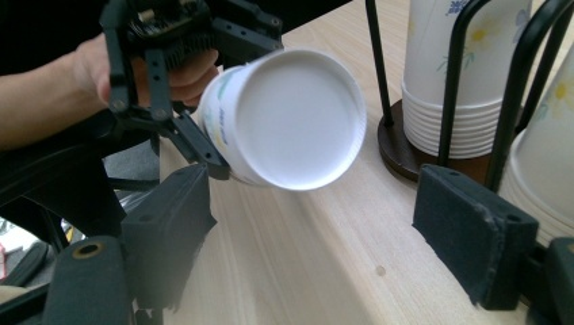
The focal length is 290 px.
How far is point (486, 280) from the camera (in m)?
0.067
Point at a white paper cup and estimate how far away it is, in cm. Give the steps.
Location: (282, 110)
Endpoints: (262, 58), (310, 189)
Size in pixels = √((310 − 262)² + (189 − 58)²) = 140 px
Actual size ≈ 5.1 cm
Depth = focal length × actual size / size in pixels = 290 × 5.1 / 140 = 10.6 cm
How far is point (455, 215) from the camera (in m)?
0.078
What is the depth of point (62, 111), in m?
0.300
